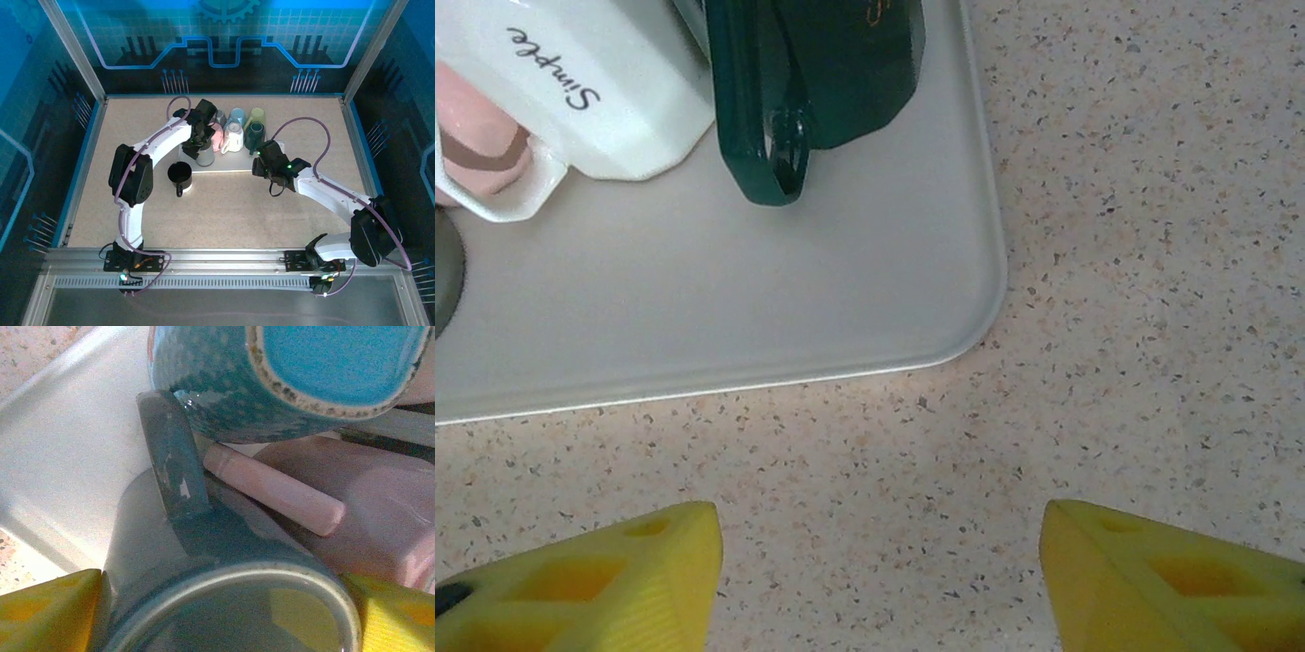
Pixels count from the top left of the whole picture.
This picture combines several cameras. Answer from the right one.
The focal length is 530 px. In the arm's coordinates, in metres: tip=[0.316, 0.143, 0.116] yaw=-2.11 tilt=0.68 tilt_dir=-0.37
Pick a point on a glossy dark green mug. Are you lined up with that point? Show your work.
Glossy dark green mug: at (829, 68)
Spot straight below the gripper: (917, 485)
Offset right in the picture ~ -0.022 m
Offset up in the picture ~ 0.136 m
Picture right, in the arm's axes = (cos(yaw), sin(yaw)) = (cos(-2.11), sin(-2.11)) = (-0.513, -0.858)
Picture up, in the arm's axes = (-sin(yaw), cos(yaw)) = (0.858, -0.513)
Move = offset right * picture right + offset up * picture up = -0.022 * (-0.513, -0.858) + 0.136 * (0.858, -0.513) = (0.128, -0.051) m
Target = tip + move = (0.316, 0.143) + (0.128, -0.051) = (0.444, 0.092) m
Distance to move = sqrt(0.128**2 + (-0.051)**2) = 0.138 m
Lined up (within 0.02 m)? 0.138 >= 0.02, so no
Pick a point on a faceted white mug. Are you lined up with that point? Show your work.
Faceted white mug: at (585, 96)
Spot straight below the gripper: (917, 485)
Offset right in the picture ~ -0.104 m
Offset up in the picture ~ 0.130 m
Picture right, in the arm's axes = (cos(yaw), sin(yaw)) = (cos(-2.11), sin(-2.11)) = (-0.513, -0.858)
Picture up, in the arm's axes = (-sin(yaw), cos(yaw)) = (0.858, -0.513)
Move = offset right * picture right + offset up * picture up = -0.104 * (-0.513, -0.858) + 0.130 * (0.858, -0.513) = (0.165, 0.023) m
Target = tip + move = (0.316, 0.143) + (0.165, 0.023) = (0.481, 0.166) m
Distance to move = sqrt(0.165**2 + 0.023**2) = 0.167 m
Lined up (within 0.02 m)? 0.167 >= 0.02, so no
